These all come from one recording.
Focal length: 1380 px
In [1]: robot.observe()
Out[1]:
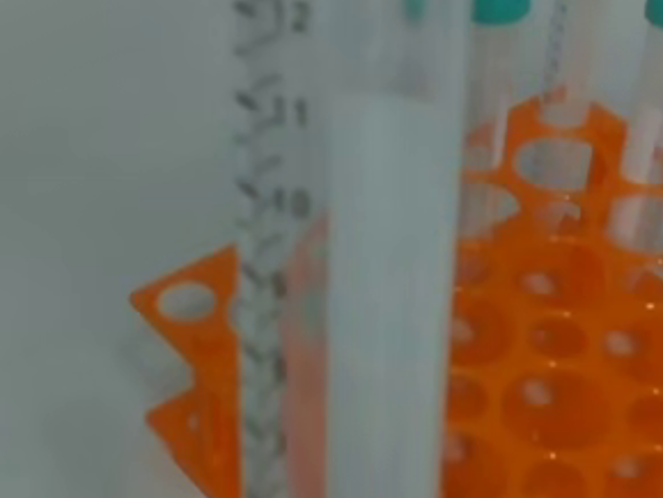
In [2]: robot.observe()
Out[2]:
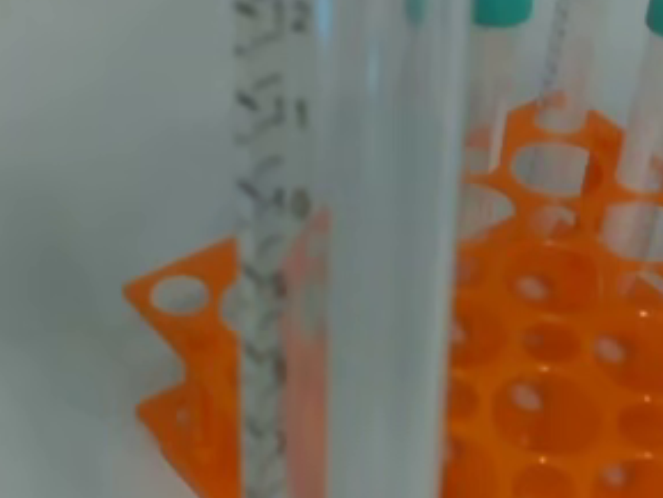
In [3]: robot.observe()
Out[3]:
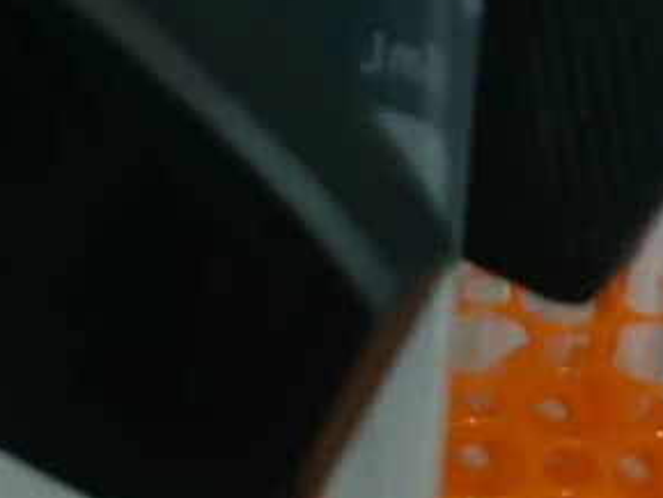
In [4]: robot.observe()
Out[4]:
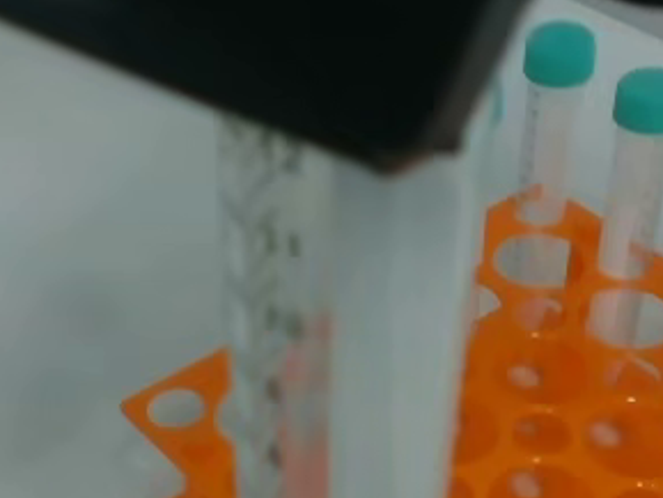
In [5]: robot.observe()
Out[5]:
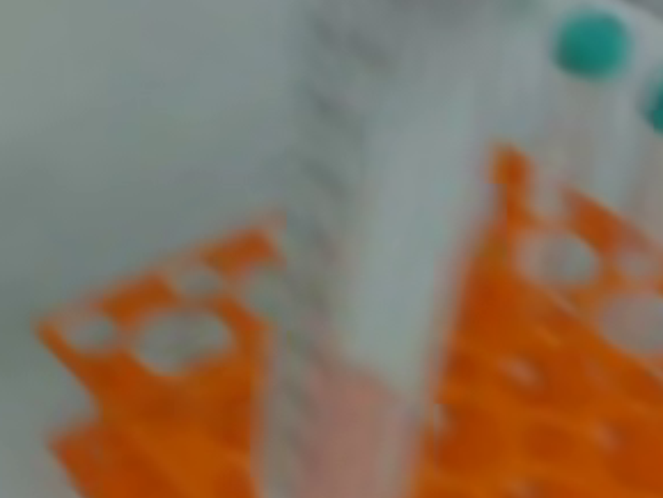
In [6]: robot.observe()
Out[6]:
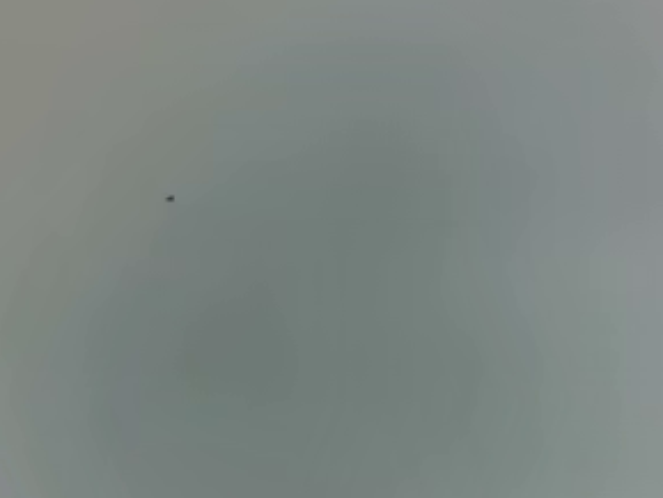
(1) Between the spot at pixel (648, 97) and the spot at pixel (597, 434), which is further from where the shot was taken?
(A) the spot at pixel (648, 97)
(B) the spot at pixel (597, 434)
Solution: (A) the spot at pixel (648, 97)
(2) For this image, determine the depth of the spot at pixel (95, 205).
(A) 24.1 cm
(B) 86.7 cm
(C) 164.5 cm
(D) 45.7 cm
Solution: (D) 45.7 cm
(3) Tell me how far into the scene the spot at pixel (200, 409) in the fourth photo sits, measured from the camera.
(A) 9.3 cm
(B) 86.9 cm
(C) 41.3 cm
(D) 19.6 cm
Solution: (C) 41.3 cm
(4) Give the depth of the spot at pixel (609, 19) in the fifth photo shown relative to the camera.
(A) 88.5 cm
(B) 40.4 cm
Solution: (B) 40.4 cm
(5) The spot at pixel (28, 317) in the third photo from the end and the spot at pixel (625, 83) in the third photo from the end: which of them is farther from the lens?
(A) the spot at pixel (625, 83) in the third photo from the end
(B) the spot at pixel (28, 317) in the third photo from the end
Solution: (B) the spot at pixel (28, 317) in the third photo from the end
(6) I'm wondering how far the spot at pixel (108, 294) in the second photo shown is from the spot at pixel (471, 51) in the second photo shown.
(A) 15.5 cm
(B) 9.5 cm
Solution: (A) 15.5 cm
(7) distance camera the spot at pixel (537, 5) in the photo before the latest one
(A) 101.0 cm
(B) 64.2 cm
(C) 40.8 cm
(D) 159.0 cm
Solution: (B) 64.2 cm
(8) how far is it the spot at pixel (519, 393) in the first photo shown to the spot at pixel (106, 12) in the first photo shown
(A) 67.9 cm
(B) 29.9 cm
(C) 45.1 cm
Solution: (B) 29.9 cm
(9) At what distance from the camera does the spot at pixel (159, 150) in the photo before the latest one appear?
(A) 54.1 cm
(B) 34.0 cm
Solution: (A) 54.1 cm
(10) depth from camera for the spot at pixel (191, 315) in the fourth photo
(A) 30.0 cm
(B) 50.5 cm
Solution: (B) 50.5 cm
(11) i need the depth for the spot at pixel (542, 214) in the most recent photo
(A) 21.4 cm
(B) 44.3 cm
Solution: (B) 44.3 cm
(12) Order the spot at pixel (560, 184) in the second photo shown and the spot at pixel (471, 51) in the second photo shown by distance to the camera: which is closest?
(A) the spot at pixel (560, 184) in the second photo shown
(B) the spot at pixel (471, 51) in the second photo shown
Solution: (B) the spot at pixel (471, 51) in the second photo shown
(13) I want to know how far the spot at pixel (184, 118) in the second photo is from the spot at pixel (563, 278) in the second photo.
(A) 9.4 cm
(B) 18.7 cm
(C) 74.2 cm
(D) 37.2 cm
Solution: (B) 18.7 cm
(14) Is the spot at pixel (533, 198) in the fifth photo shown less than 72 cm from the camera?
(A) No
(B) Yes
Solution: (B) Yes
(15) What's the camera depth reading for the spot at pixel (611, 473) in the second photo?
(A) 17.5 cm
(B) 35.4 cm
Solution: (B) 35.4 cm
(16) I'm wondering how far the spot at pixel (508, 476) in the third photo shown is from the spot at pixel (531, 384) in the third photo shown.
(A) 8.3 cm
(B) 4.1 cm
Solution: (B) 4.1 cm
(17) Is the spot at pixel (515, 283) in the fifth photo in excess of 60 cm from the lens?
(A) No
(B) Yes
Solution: (A) No
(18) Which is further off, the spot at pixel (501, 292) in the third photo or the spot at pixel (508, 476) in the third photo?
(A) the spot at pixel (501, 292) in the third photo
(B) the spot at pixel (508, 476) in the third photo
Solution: (A) the spot at pixel (501, 292) in the third photo
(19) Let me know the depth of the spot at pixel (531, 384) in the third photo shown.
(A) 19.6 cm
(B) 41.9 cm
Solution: (B) 41.9 cm
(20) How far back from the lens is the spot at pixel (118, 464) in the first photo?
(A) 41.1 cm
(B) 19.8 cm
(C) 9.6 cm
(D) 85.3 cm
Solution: (A) 41.1 cm
